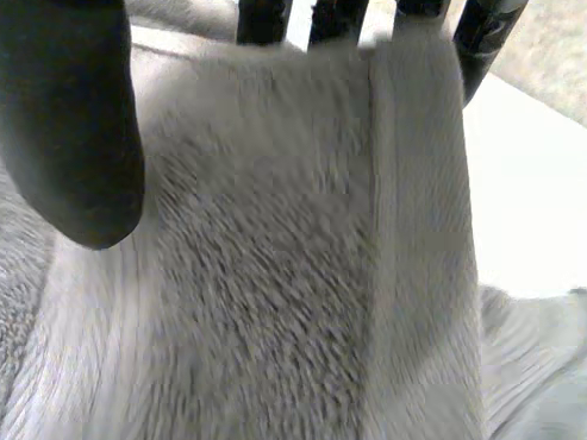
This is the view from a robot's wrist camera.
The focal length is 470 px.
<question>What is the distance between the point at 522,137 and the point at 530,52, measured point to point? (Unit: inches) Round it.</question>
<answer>6 in.</answer>
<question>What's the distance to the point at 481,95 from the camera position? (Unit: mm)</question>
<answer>573 mm.</answer>
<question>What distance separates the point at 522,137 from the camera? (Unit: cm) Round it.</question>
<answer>53 cm.</answer>
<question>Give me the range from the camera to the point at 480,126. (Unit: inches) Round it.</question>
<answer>20 in.</answer>
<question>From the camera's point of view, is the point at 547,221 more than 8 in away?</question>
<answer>Yep.</answer>
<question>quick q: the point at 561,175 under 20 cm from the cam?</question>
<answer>Nope.</answer>
